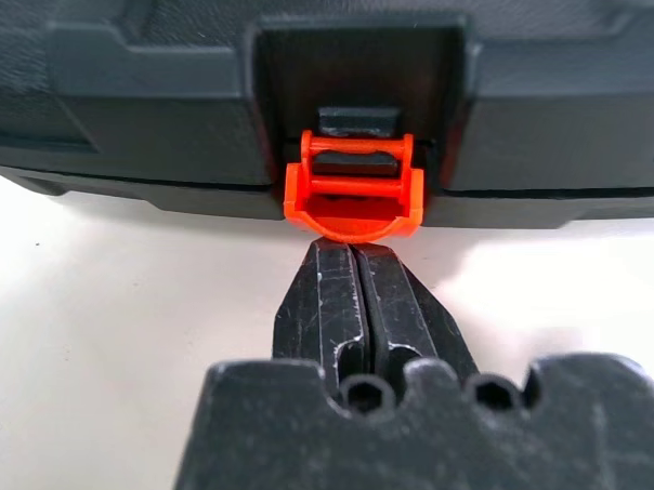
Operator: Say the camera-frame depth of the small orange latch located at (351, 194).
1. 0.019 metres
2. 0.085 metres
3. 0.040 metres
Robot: 2
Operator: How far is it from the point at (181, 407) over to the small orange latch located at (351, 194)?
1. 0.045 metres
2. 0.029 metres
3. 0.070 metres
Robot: 3
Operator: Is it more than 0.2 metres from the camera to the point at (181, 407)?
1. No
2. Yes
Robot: 1
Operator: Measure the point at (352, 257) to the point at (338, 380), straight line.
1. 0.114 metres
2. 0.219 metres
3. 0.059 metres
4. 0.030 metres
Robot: 4
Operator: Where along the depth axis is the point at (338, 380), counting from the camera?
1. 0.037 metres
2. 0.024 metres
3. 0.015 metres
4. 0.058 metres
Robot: 4
